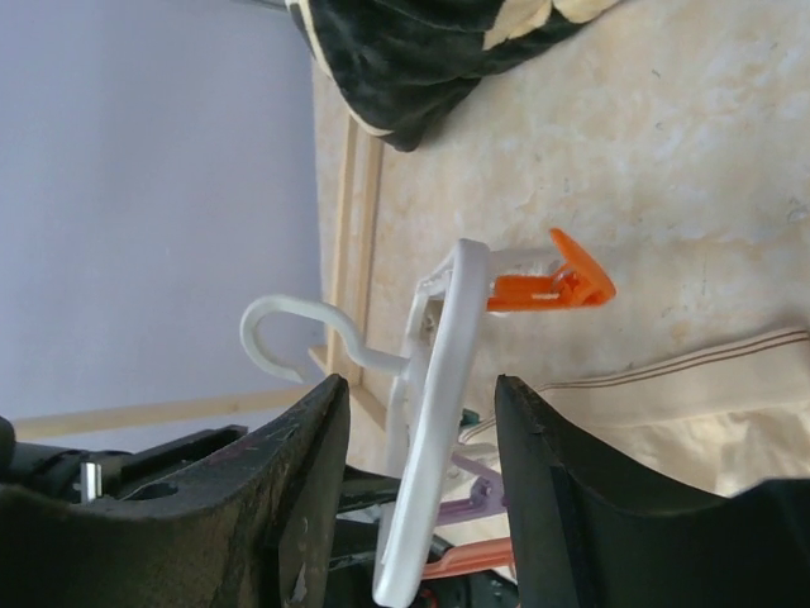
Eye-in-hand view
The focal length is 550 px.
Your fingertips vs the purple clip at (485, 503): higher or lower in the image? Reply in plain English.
In the image, the fingertips appear higher than the purple clip at (485, 503).
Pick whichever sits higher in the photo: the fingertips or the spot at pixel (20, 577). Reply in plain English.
In the photo, the fingertips appear higher than the spot at pixel (20, 577).
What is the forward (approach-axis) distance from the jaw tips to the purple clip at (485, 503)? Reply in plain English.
Along the gripper's pointing direction, the purple clip at (485, 503) lies ahead of the fingertips by 0.018 meters.
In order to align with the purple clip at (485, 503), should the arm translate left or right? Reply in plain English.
To bring the tool in line with the purple clip at (485, 503), nudge it right.
